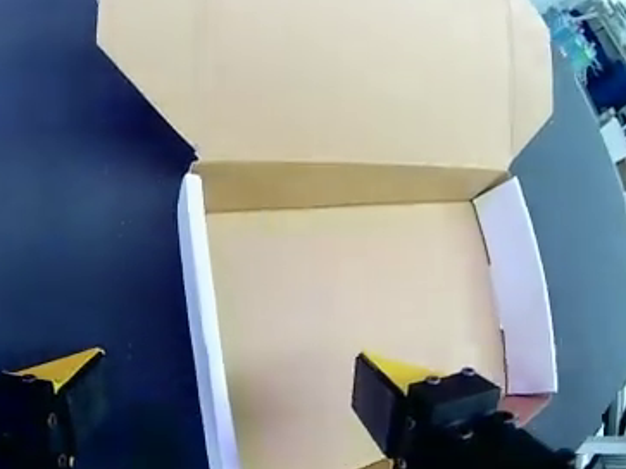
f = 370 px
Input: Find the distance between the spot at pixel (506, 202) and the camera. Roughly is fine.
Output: ~8 in
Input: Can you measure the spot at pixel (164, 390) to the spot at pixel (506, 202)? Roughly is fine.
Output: ~9 in
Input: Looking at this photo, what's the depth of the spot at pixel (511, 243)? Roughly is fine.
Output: ~8 in
